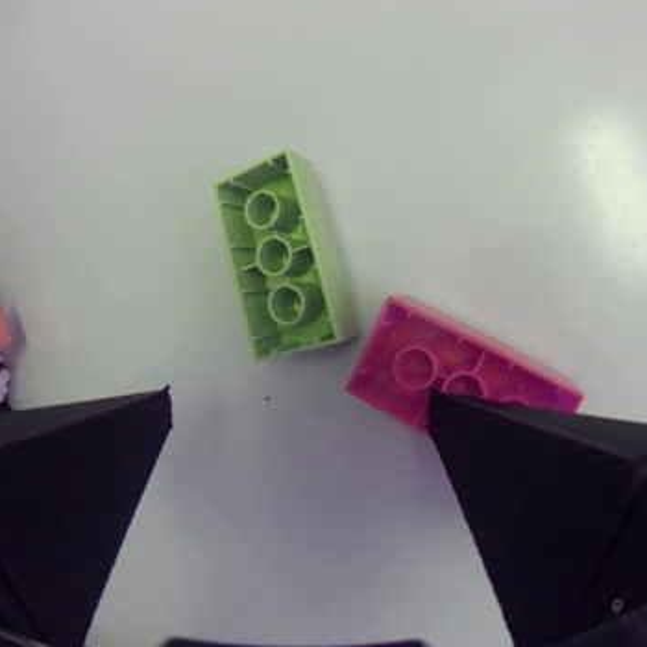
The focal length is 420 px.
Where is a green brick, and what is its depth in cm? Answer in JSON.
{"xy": [287, 268], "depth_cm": 13.1}
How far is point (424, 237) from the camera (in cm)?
13.3
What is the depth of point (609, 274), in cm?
10.6
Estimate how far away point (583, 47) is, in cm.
10.2
